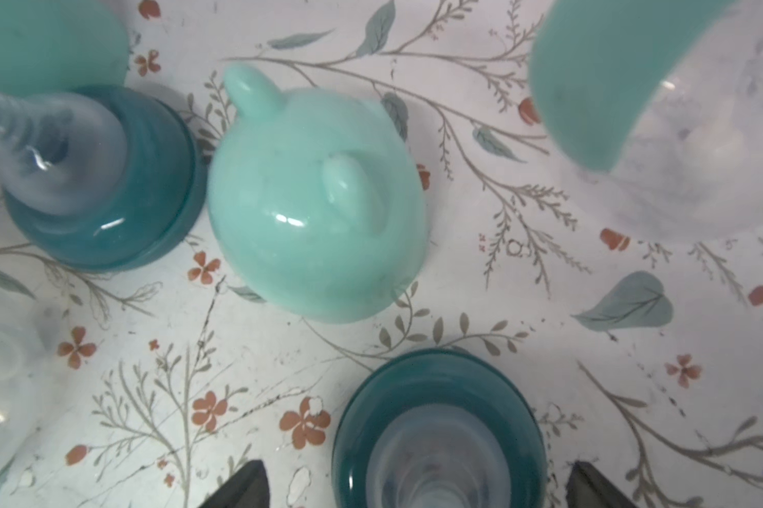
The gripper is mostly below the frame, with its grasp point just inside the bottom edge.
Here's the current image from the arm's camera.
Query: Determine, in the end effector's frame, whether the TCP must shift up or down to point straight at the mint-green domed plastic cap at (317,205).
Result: up
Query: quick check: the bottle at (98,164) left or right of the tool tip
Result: left
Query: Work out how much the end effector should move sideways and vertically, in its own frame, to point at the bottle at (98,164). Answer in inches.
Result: left: 4.2 / up: 2.8
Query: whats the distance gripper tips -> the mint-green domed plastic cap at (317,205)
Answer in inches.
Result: 3.0
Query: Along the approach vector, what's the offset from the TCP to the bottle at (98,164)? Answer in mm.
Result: 56
